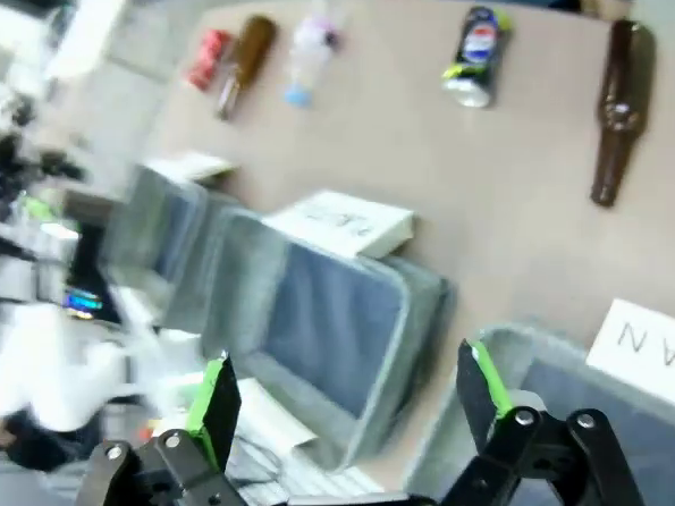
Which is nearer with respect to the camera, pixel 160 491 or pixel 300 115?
pixel 160 491

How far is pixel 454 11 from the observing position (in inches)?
17.19

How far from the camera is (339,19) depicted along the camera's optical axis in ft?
1.771

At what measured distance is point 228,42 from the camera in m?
0.673

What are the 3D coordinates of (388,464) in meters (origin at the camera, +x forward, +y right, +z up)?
(0.411, 0.057, -0.233)

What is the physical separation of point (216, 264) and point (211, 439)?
1.377 feet

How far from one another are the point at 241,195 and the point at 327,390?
316mm

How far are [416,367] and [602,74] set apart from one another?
1.167 ft

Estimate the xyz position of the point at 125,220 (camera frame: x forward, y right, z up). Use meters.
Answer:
(0.694, -0.393, 0.062)

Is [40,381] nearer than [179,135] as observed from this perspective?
Yes

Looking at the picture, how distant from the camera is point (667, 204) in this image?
0.288 m

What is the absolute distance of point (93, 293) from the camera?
1.515 meters

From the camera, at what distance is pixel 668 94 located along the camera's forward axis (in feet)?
0.954

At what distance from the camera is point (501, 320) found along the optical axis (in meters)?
0.371

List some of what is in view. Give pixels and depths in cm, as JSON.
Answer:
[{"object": "Pepsi can", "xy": [472, 55], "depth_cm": 37.6}, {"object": "red can", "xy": [208, 55], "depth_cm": 66.6}]

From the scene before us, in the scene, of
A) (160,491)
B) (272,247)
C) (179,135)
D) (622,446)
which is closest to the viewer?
(160,491)

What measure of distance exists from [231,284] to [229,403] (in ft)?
1.360

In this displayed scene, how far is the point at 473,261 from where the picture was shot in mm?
398
